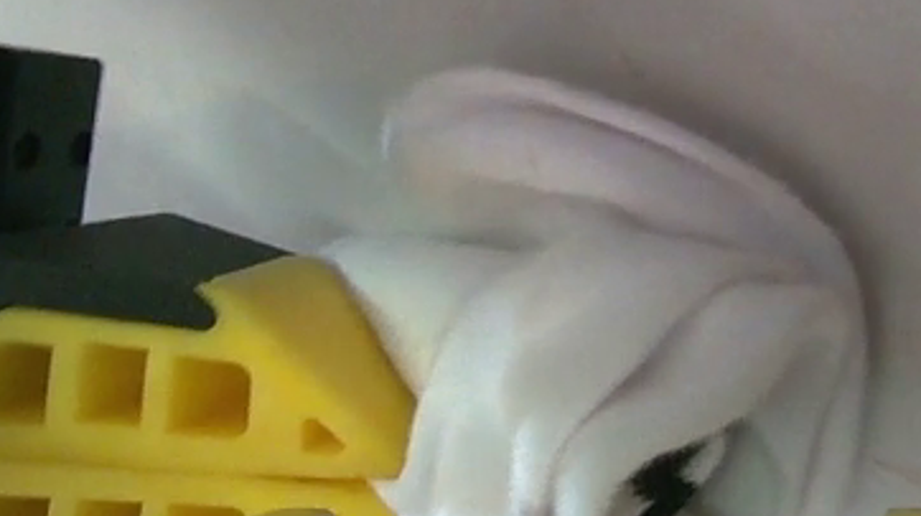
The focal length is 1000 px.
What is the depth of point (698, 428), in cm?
11.3
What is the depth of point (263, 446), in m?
0.132
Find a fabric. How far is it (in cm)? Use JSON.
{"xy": [627, 324], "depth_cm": 11.7}
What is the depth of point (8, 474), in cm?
12.6
